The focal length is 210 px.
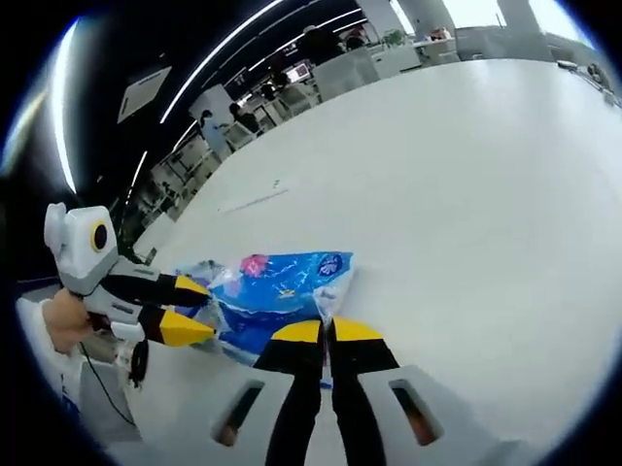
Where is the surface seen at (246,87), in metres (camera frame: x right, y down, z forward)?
(-1.275, -2.338, 2.725)

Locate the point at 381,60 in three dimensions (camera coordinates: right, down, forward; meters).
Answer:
(0.824, -2.289, 2.064)

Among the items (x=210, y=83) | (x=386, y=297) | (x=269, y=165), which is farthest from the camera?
(x=210, y=83)

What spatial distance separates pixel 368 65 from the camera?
1.001 meters

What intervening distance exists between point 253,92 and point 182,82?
191.4 cm

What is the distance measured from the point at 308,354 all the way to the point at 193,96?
602.8 cm

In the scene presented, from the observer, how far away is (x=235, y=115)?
2.599 meters

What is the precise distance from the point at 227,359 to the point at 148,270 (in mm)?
128

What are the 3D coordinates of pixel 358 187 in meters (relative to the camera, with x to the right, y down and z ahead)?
(0.043, -0.045, 0.236)

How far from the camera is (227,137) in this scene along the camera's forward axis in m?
2.767

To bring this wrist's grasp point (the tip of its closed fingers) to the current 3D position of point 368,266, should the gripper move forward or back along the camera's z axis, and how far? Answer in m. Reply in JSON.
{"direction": "forward", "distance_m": 0.033}

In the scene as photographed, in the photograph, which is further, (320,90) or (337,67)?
(320,90)

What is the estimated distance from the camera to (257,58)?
371.3 cm

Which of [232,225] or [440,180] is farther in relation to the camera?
[232,225]

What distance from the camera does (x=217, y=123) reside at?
3.088 metres

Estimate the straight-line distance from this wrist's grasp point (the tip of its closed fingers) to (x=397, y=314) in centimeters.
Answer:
4.0

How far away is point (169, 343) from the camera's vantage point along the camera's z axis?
11.0 centimetres

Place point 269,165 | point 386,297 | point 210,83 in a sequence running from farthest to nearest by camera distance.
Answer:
point 210,83
point 269,165
point 386,297

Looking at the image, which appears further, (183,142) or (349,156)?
(183,142)

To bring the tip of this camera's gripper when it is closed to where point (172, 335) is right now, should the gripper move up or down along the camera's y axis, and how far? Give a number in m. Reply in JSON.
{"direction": "down", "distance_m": 0.031}

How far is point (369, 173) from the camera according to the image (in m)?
0.243

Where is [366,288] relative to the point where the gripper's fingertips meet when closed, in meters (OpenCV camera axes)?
(0.023, -0.008, 0.020)

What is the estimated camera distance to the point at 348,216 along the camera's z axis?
21.2cm

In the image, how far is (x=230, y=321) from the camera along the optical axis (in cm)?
16.3

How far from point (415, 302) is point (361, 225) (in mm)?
93

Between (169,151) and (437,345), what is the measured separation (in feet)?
19.475

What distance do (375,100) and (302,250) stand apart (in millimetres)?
444
